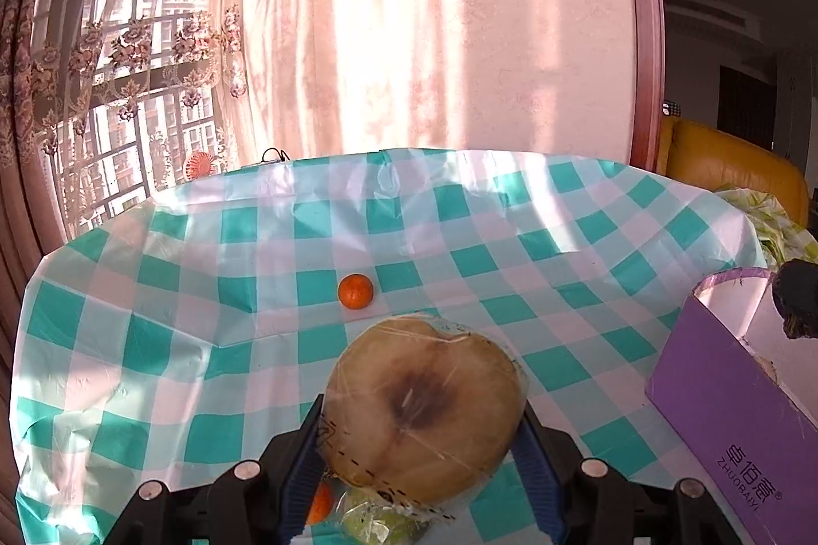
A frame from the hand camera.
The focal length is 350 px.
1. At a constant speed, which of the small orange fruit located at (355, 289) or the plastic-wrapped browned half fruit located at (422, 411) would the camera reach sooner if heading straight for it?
the plastic-wrapped browned half fruit
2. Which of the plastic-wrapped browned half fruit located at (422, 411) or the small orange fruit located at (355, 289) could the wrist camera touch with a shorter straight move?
the plastic-wrapped browned half fruit
